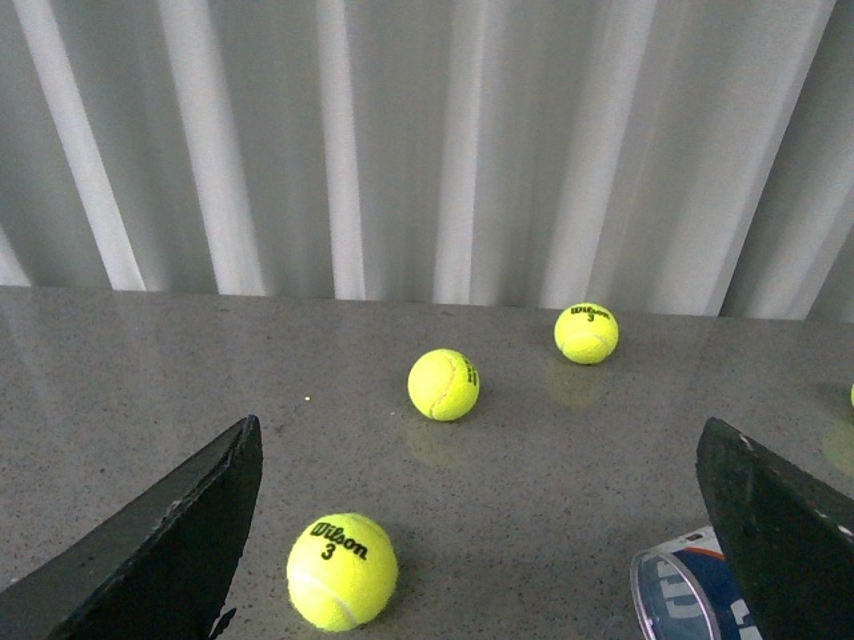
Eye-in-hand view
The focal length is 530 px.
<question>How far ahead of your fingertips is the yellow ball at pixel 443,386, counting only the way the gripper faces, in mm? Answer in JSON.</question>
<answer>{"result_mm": 312}</answer>
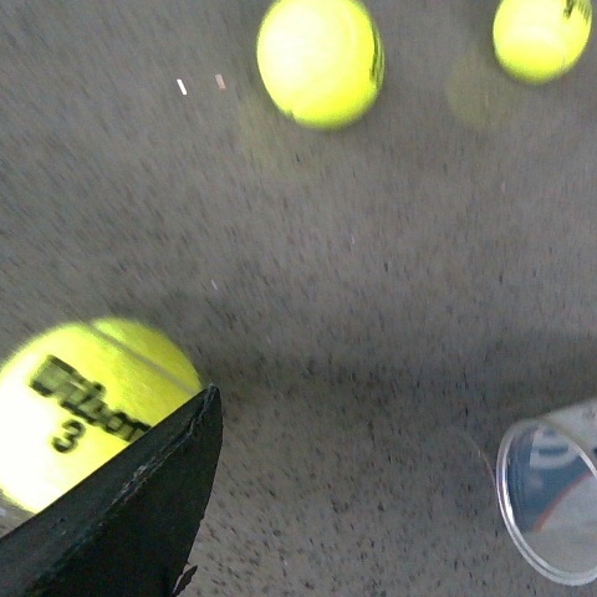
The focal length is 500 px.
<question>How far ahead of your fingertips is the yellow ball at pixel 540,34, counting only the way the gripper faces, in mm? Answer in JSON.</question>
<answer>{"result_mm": 314}</answer>
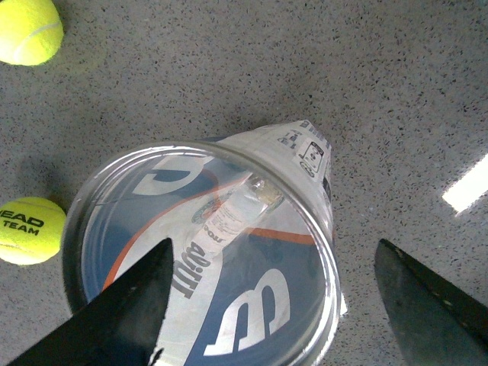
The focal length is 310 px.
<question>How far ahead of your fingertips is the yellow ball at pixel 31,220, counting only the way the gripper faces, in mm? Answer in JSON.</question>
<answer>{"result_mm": 152}</answer>
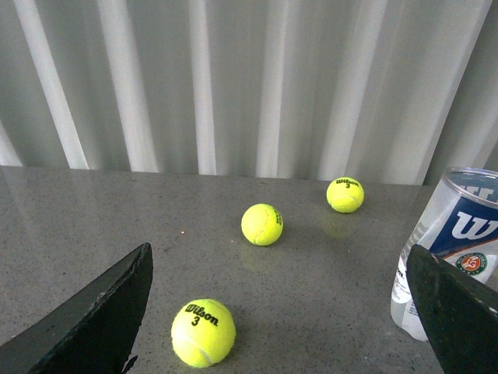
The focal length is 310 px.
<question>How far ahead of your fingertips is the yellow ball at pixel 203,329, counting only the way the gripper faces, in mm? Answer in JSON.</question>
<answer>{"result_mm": 124}</answer>
